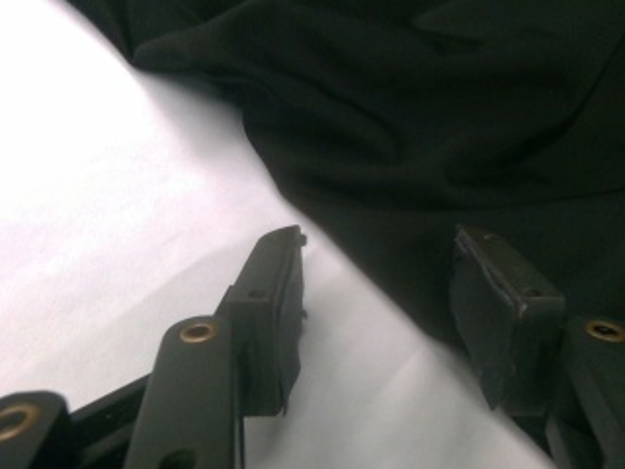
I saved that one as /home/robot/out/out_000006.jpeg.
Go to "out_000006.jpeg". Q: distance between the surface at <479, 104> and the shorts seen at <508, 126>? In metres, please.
0.012
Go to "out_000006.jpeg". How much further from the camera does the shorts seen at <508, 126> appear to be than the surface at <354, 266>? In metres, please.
0.031
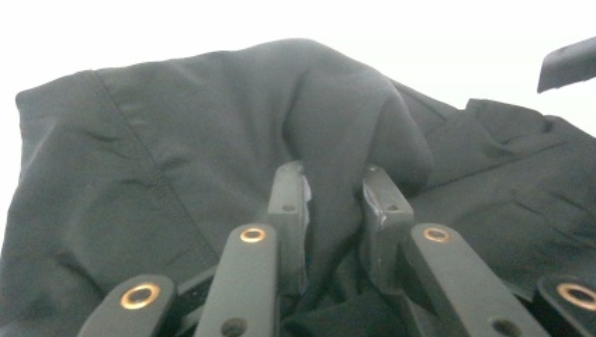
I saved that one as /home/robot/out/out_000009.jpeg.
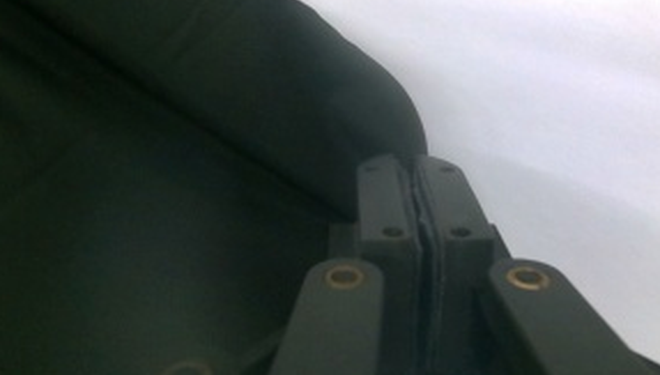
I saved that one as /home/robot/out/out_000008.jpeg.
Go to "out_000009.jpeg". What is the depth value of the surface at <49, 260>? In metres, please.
0.095
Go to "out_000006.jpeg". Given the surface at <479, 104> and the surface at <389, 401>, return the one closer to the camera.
surface at <389, 401>
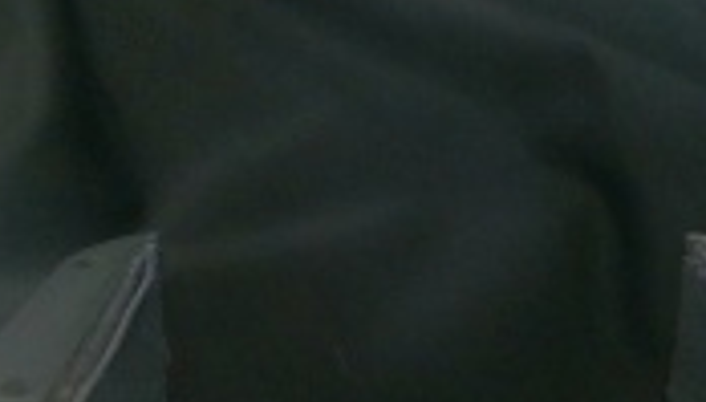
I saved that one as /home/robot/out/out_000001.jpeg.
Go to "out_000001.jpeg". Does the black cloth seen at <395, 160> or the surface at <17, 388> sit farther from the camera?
black cloth seen at <395, 160>
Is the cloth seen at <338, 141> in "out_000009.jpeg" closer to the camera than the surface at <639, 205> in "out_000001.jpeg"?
Yes
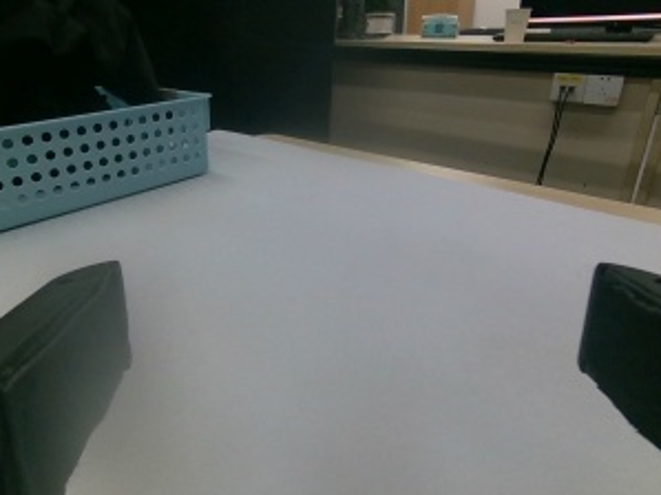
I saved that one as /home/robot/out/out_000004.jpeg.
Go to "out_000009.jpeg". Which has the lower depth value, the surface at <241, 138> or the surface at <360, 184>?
surface at <360, 184>
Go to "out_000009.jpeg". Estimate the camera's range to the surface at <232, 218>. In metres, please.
0.108
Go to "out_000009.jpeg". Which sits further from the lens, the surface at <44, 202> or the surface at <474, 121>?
surface at <474, 121>
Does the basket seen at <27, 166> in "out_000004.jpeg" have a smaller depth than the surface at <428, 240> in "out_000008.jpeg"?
No
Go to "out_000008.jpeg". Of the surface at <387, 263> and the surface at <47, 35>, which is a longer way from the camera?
surface at <47, 35>
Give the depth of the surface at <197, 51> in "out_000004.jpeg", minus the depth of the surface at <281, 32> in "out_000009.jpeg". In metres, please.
0.846
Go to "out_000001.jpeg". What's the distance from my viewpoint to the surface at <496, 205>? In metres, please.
0.174
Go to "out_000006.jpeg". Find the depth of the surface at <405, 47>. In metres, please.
0.133
